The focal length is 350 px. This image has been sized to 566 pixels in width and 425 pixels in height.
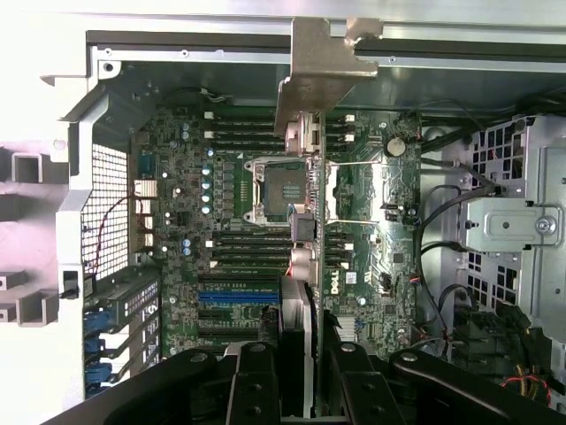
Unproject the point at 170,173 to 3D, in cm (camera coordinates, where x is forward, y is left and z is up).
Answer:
(37.6, 12.1, 4.6)

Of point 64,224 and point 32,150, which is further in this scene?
point 32,150

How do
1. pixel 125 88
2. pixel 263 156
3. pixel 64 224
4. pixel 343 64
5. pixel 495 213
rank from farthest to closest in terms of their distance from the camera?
pixel 263 156 → pixel 495 213 → pixel 125 88 → pixel 64 224 → pixel 343 64

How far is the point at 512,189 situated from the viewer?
322 millimetres

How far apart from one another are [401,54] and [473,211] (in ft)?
0.508

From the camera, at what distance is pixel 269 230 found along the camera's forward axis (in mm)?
380

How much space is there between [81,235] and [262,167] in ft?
0.636

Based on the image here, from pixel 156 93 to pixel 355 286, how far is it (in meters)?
0.283

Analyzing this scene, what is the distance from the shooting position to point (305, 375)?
11.9 centimetres

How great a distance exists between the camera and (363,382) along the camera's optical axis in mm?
85

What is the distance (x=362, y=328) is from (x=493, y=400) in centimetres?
32.1

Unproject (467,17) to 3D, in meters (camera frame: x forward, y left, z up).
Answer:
(0.388, -0.209, 0.225)

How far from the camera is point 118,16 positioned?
385mm

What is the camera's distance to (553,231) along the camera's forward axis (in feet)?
1.007

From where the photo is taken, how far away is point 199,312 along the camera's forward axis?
38.2cm

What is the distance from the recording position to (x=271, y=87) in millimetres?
301

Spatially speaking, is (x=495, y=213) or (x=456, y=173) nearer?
(x=495, y=213)

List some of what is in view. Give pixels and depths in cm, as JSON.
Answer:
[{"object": "gpu", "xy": [320, 74], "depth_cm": 10.0}, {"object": "motherboard", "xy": [231, 177], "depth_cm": 37.6}]
